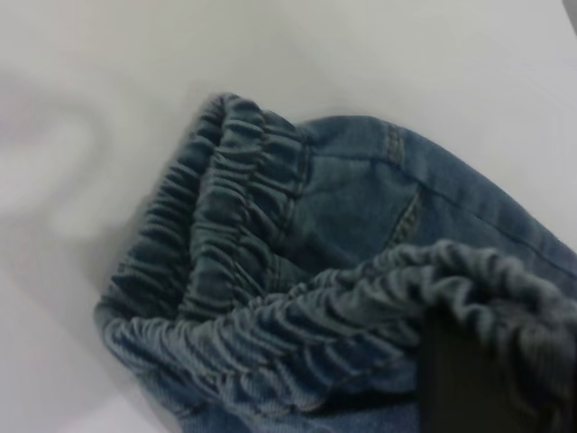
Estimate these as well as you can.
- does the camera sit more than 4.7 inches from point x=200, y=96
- yes
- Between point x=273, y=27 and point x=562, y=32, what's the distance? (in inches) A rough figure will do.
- ~10 inches
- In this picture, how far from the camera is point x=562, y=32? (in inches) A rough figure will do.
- ~16 inches
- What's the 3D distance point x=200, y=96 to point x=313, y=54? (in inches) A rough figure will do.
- ~3 inches
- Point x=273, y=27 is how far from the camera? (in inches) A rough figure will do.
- ~11 inches
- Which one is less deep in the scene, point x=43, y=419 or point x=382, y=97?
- point x=43, y=419
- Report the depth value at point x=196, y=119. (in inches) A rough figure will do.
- ~10 inches
